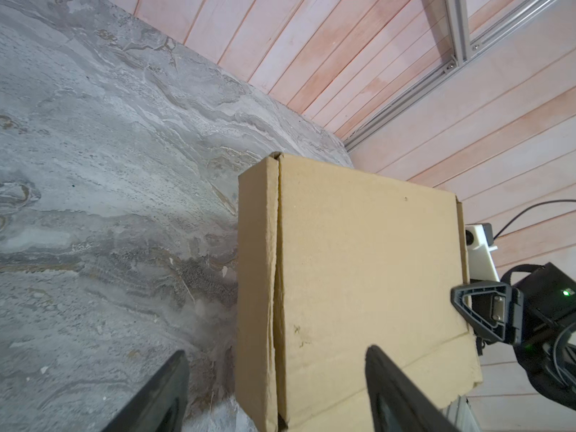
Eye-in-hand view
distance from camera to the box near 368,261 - 20.2 centimeters
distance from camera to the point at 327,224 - 17.8 centimeters
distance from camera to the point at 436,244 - 27.7 centimeters
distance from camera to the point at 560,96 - 61.6 centimeters
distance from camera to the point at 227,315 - 25.7 centimeters
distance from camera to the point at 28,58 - 21.9 centimeters
